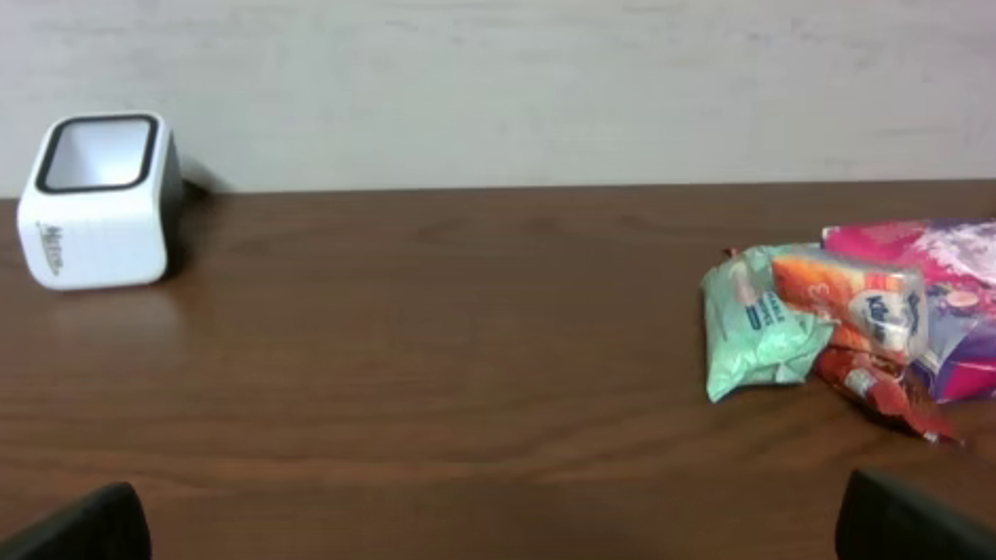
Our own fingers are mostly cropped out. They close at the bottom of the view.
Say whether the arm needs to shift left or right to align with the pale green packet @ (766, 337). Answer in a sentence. To reach the pale green packet @ (766, 337), the hand has to go right.
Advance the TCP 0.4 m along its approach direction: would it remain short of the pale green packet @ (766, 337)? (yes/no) No.
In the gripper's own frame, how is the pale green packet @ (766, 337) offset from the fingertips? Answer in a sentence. In the end effector's frame, the offset from the fingertips to the pale green packet @ (766, 337) is 0.153 m to the right, 0.105 m down and 0.256 m forward.
